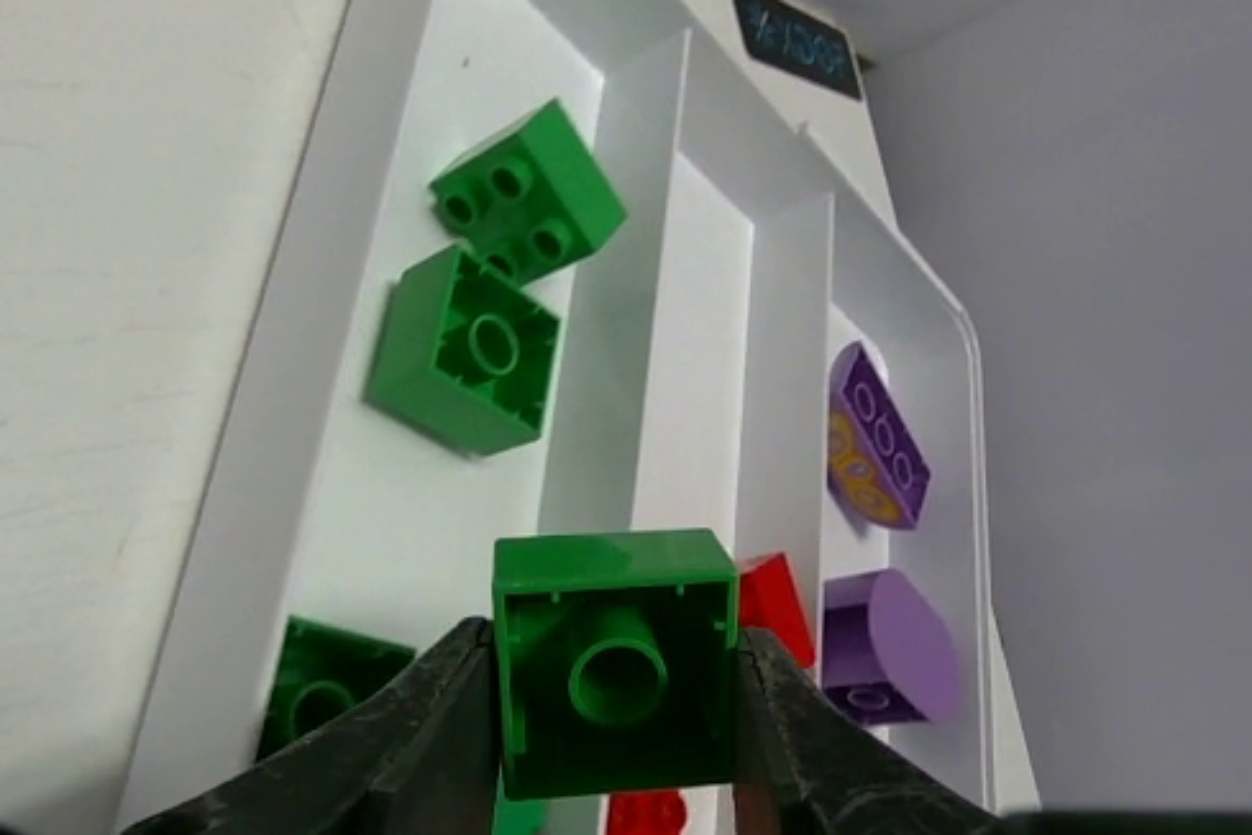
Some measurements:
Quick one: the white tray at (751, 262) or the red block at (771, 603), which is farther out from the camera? The white tray
